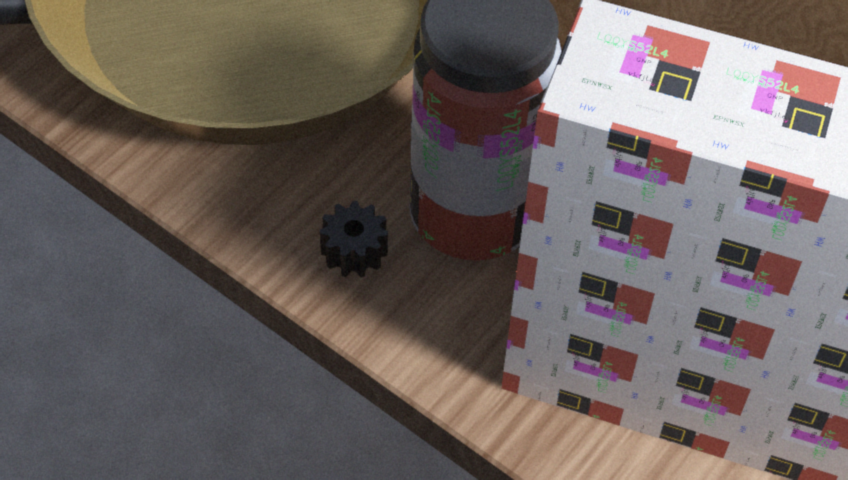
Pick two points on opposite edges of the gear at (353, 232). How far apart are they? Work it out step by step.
Real span ≈ 3.5 cm
Opposite edges: (353, 200), (353, 270)
Apparent span = 270 - 200 = 70 px
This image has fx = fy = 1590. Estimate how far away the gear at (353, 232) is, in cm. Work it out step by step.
Depth = focal length * real span / apparent span = 1590 * 3.5 / 70 = 79.5 cm
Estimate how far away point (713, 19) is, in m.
0.717
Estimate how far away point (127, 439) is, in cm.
175.8
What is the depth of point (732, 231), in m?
0.601
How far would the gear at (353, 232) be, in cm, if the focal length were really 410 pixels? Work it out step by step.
Depth = focal length * real span / apparent span = 410 * 3.5 / 70 = 20.5 cm
